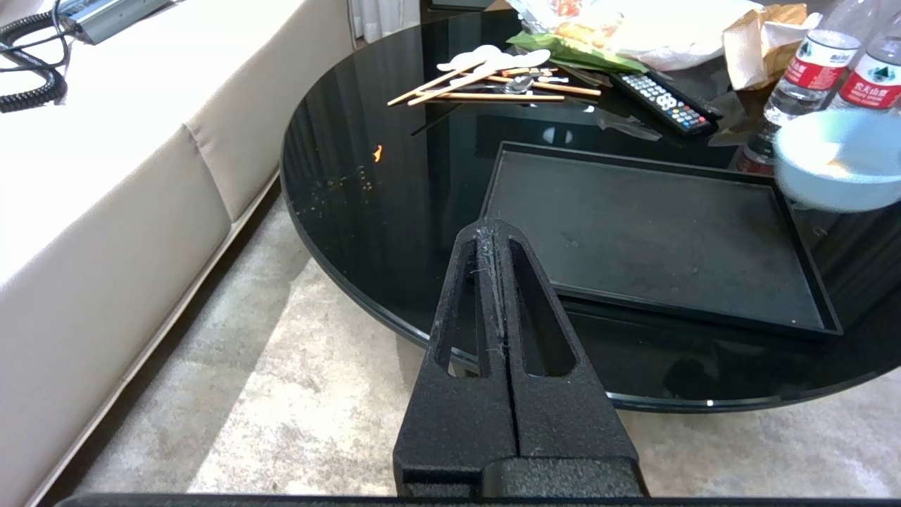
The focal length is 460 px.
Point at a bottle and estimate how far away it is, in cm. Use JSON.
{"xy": [830, 44], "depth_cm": 61.2}
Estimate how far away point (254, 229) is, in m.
1.19
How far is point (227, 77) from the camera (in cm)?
90.9
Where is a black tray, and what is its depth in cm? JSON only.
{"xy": [662, 236], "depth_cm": 52.5}
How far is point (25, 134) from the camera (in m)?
0.77
